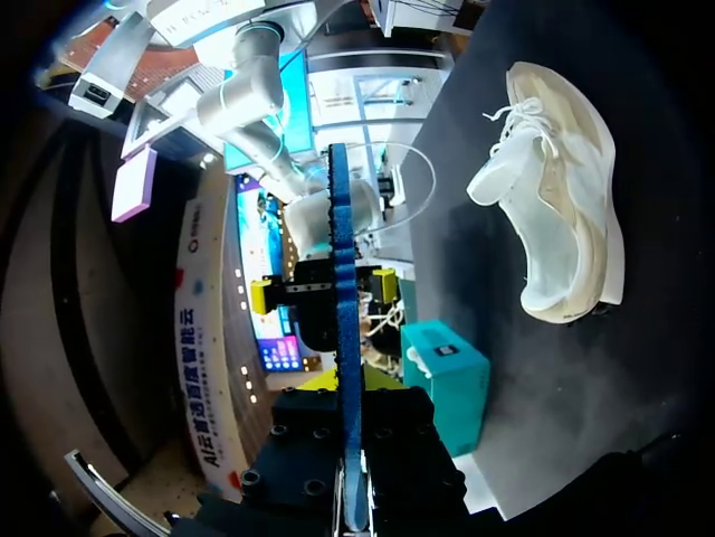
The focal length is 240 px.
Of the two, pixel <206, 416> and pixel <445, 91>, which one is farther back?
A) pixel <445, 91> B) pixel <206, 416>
B
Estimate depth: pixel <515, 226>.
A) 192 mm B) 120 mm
A
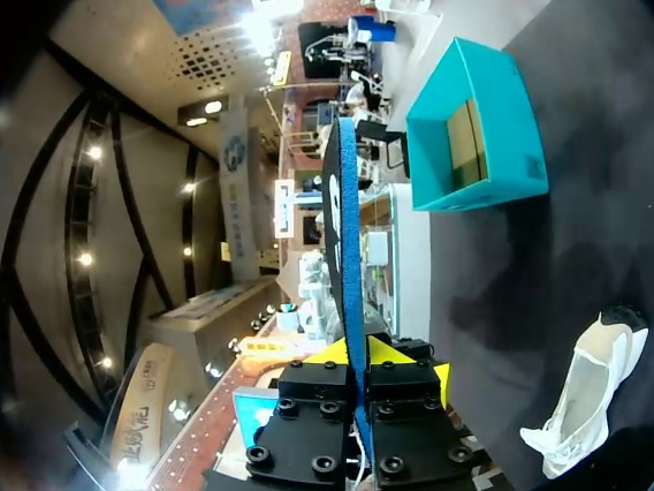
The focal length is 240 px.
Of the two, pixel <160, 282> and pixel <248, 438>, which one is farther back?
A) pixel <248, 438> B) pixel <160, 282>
B
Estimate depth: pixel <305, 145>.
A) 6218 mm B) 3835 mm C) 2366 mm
A
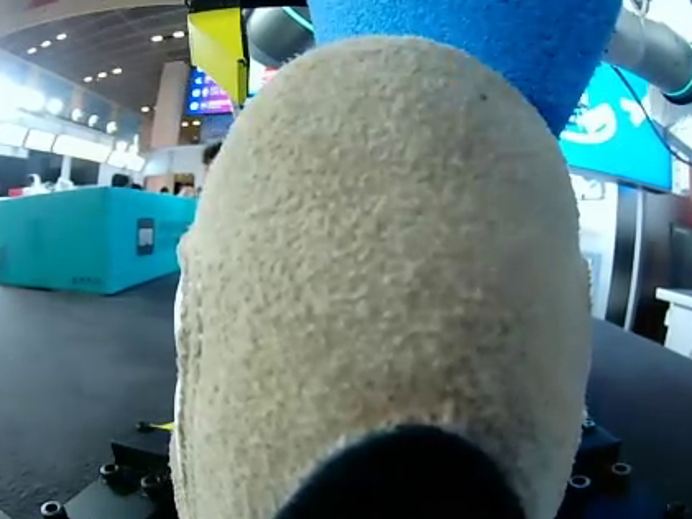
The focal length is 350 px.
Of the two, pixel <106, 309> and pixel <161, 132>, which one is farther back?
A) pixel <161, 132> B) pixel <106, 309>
A
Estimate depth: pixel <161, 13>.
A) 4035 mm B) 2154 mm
A
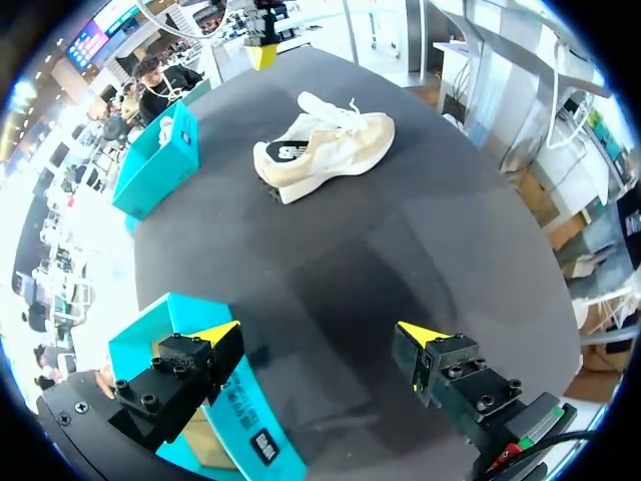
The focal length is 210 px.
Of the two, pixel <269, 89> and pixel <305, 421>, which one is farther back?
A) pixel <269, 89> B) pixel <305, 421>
A
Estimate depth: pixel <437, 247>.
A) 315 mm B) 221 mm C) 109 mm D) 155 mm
A
